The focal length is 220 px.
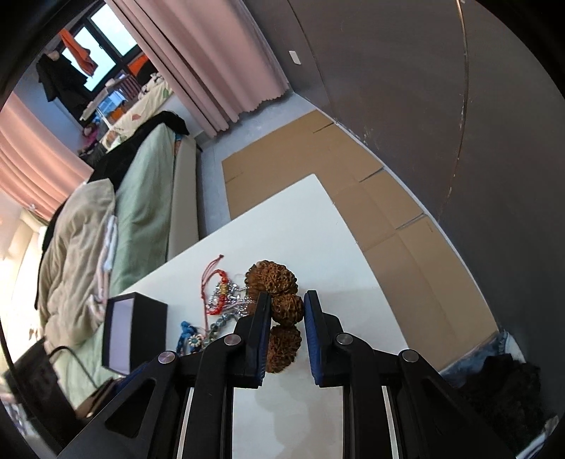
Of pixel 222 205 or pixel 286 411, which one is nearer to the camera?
pixel 286 411

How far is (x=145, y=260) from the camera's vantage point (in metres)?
0.493

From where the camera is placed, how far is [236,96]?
1.237 metres

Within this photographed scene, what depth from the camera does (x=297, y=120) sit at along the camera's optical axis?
1.145 meters

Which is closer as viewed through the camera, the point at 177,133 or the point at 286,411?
the point at 286,411

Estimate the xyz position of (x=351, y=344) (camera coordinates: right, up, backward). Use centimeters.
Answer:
(2.4, -3.8, -7.2)

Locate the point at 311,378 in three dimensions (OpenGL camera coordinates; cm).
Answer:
(2.2, -11.6, -16.0)

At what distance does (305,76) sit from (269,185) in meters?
0.687

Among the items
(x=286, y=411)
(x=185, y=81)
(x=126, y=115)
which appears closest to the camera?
(x=286, y=411)

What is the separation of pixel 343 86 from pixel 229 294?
84.6 cm

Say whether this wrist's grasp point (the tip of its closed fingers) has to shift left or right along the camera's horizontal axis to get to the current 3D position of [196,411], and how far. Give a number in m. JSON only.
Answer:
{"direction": "left", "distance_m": 0.025}

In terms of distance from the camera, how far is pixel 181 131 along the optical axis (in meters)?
1.107

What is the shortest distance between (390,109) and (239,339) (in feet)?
2.238

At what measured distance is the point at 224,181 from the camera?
1130mm

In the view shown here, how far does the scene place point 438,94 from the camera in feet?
0.936

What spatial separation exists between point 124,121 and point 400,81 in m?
1.749

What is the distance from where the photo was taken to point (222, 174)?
1.172 m

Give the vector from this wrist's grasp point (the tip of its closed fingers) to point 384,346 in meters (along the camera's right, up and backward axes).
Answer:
(0.078, -0.046, -0.018)

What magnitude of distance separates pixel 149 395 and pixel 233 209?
0.981m

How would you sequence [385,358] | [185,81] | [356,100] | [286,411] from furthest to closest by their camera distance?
[185,81] > [356,100] > [286,411] > [385,358]

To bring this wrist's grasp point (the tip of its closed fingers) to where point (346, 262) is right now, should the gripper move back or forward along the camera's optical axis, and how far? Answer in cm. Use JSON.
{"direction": "forward", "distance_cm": 6.5}

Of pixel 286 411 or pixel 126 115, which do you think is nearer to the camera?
pixel 286 411

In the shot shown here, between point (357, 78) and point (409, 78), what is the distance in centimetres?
25.9

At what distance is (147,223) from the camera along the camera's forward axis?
572 mm

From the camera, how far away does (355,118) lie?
76.7 cm

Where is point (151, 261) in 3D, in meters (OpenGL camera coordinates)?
(-0.368, -0.051, -0.516)

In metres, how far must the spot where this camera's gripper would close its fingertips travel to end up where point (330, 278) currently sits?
0.077
